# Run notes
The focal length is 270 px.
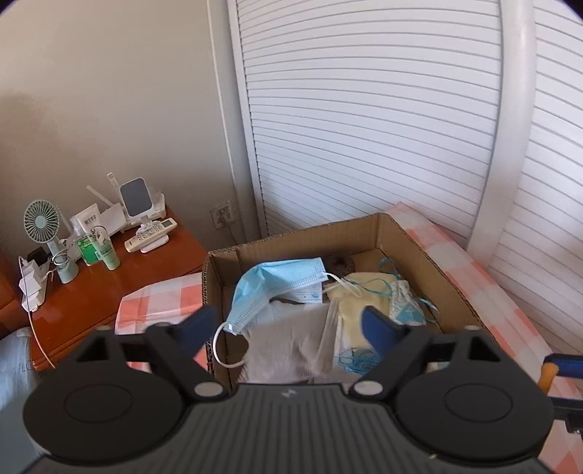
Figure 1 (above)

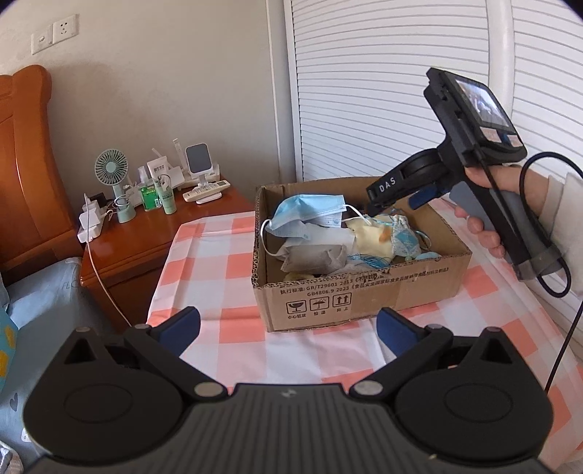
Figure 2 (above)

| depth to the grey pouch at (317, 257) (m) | 0.34 |
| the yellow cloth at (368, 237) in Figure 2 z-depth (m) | 0.39 |
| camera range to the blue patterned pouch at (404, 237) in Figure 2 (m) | 0.36 |
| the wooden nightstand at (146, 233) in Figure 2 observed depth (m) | 0.61 |
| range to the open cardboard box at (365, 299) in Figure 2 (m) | 0.28 |
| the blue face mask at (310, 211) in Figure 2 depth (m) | 0.43 |
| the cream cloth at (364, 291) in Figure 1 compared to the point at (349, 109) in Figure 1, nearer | cream cloth at (364, 291) in Figure 1 |
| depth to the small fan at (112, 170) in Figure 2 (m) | 0.61 |
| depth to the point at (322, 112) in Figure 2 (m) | 0.82 |
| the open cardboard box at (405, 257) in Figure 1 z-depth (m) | 0.33 |
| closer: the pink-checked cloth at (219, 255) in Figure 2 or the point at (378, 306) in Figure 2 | point at (378, 306) in Figure 2 |
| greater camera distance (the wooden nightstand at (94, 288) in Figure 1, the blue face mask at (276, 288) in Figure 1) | wooden nightstand |
